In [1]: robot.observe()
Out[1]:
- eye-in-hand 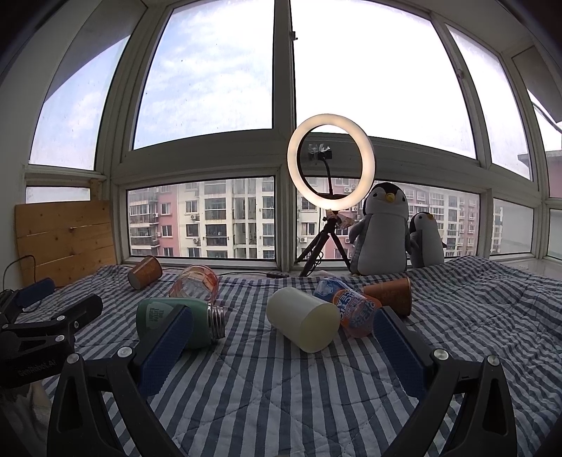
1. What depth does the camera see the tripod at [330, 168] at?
Somewhere near 0.590m.
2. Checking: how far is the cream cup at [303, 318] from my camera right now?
The camera is 0.248m from the cream cup at [303, 318].
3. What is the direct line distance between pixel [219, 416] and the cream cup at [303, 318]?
Around 0.148m.
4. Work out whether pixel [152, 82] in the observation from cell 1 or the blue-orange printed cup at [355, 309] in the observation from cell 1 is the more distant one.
The farther one is pixel [152, 82] in the observation from cell 1.
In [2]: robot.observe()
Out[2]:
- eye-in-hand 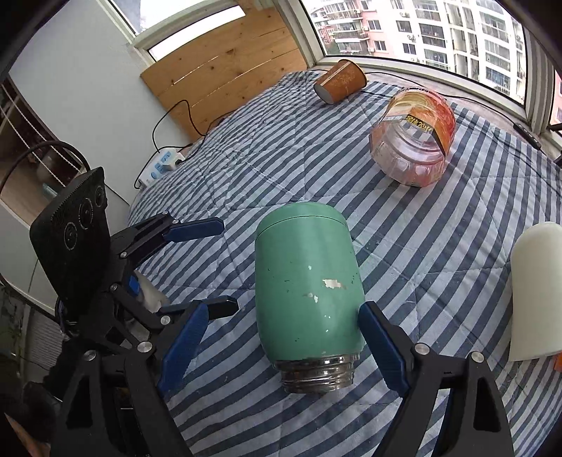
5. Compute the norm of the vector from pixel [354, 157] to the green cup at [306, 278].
approx 0.192m
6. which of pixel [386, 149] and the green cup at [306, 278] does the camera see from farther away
Pixel [386, 149], it's more distant.
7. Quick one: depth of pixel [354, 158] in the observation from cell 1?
Close to 0.582m.
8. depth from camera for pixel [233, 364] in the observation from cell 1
Approximately 0.237m.
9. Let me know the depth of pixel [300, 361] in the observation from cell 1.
I'd say 0.244m.
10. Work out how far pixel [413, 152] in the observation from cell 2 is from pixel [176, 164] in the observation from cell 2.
Approximately 0.491m.
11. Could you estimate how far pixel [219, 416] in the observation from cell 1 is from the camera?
Approximately 0.151m.
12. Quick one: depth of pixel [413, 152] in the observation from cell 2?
The depth is 0.150m.
